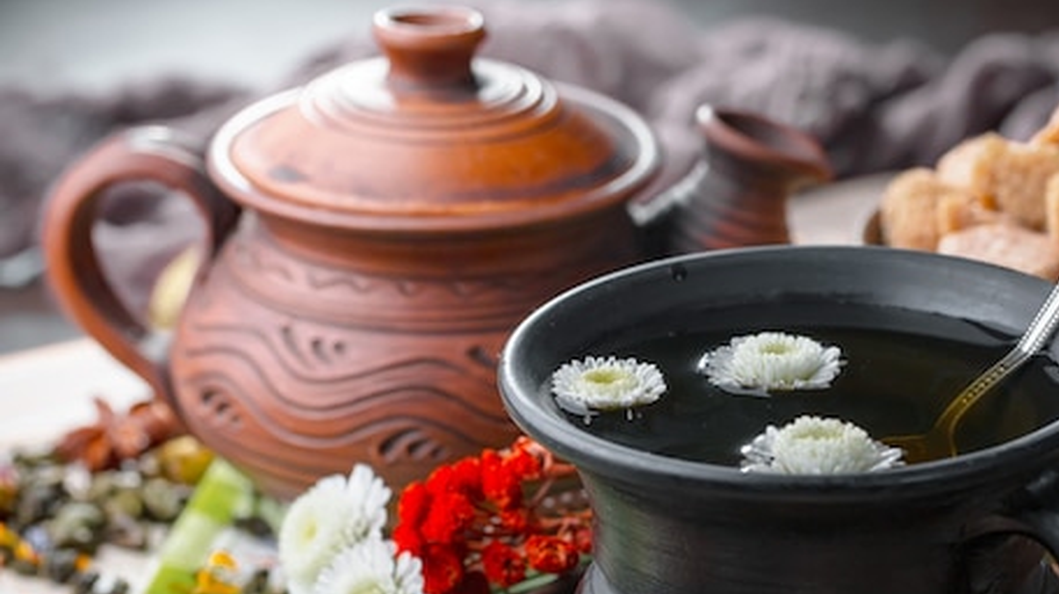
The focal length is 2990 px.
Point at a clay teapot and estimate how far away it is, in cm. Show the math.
Location: (398, 244)
Edge pixels: (91, 335), (802, 133)
Apparent span = sqrt((802 - 91)^2 + (335 - 133)^2) = 739 px
Actual span ≈ 18.0 cm
Depth = focal length * actual span / apparent span = 2990 * 18.0 / 739 = 72.8 cm
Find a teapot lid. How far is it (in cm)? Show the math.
Location: (433, 138)
Edge pixels: (214, 138), (651, 138)
Apparent span = 651 - 214 = 437 px
Actual span ≈ 10.6 cm
Depth = focal length * actual span / apparent span = 2990 * 10.6 / 437 = 72.5 cm
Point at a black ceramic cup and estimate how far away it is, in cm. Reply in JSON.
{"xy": [839, 558], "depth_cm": 55.3}
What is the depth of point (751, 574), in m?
0.56
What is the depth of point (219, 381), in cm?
74.2
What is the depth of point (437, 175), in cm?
71.1
